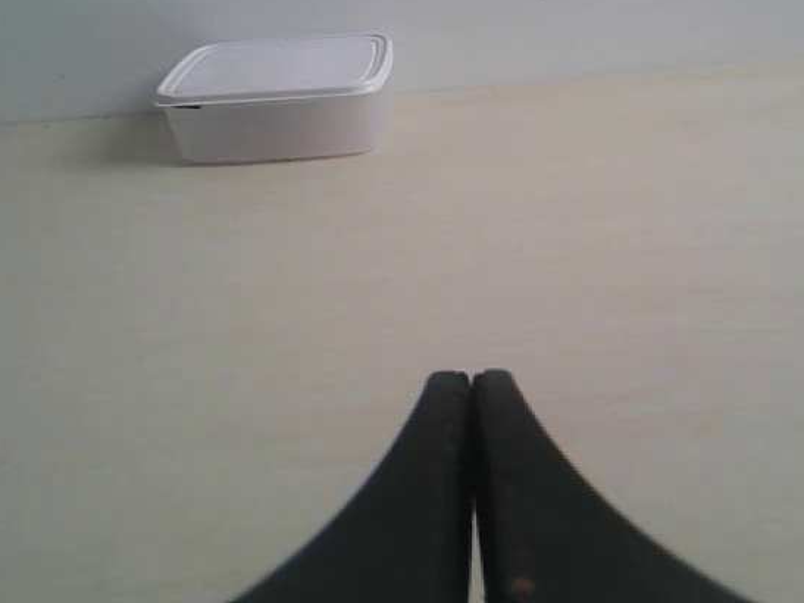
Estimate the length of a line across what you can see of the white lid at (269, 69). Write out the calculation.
True span ≈ 19.4 cm
Edge pixels: (166, 76), (391, 63)
Span in the image = √((391 - 166)² + (76 - 63)²) = 225 px
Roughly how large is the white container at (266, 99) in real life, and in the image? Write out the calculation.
True span ≈ 18.2 cm
Edge pixels: (158, 106), (382, 93)
Span in the image = √((382 - 158)² + (106 - 93)²) = 224 px
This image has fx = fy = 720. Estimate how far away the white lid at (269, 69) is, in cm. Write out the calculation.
Depth = focal length × true span / span in the image = 720 × 19.4 / 225 = 62.1 cm
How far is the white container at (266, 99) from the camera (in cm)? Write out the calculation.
Depth = focal length × true span / span in the image = 720 × 18.2 / 224 = 58.5 cm
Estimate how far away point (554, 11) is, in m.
0.671
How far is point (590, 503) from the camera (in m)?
0.078
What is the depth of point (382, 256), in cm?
48.3
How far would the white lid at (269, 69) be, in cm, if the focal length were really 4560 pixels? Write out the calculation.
Depth = focal length × true span / span in the image = 4560 × 19.4 / 225 = 393.2 cm
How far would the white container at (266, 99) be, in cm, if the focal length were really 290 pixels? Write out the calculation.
Depth = focal length × true span / span in the image = 290 × 18.2 / 224 = 23.6 cm
